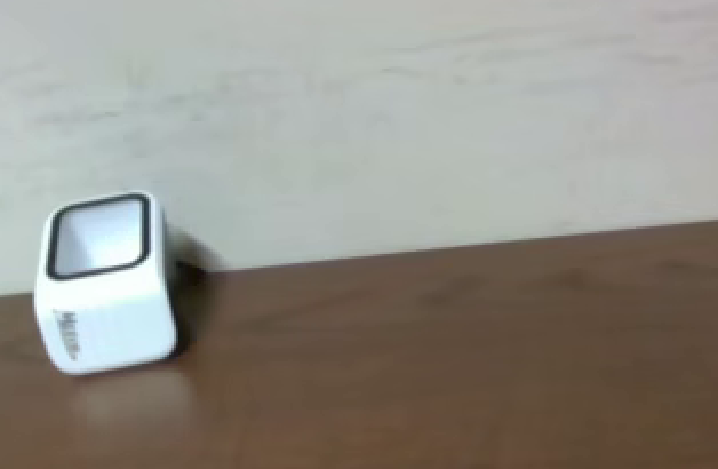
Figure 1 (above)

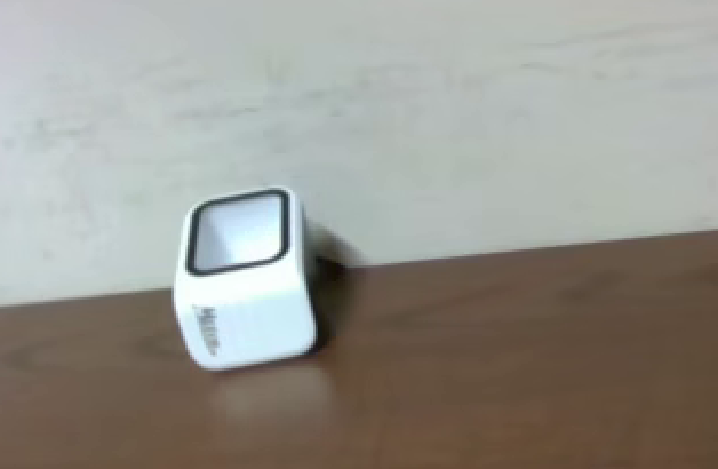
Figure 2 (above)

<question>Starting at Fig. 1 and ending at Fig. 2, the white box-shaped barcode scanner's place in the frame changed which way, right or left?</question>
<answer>right</answer>
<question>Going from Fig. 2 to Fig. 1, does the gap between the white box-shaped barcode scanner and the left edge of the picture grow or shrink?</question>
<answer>shrink</answer>
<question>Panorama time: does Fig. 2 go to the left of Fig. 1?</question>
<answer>yes</answer>
